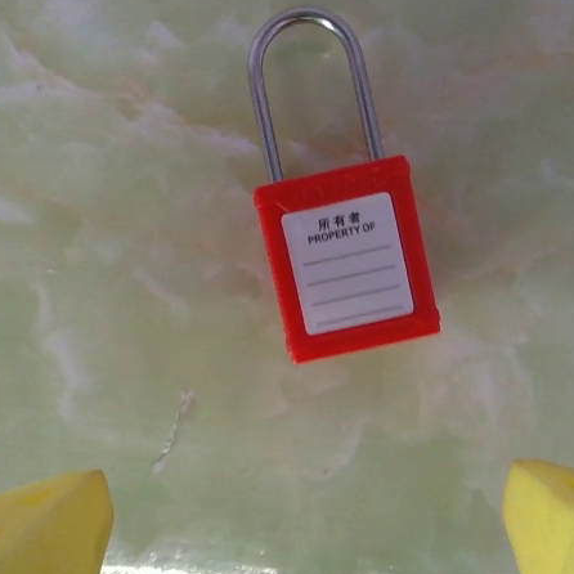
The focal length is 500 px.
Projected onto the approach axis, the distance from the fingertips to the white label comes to five centimetres.
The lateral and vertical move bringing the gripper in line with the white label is one centimetre right and three centimetres up.
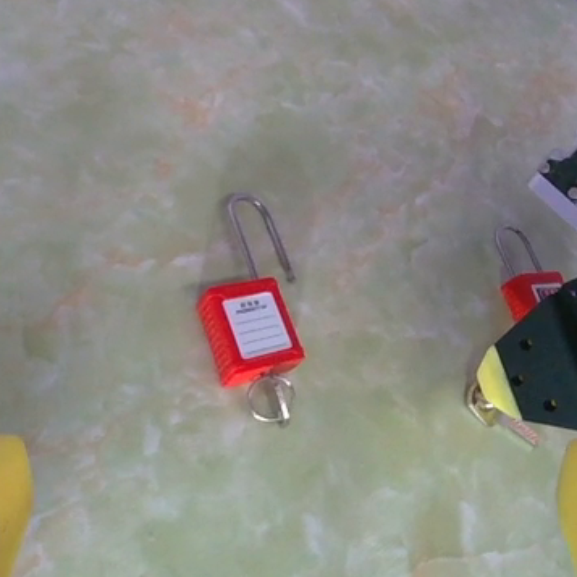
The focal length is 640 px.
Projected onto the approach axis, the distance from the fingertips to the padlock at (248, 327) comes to seventeen centimetres.
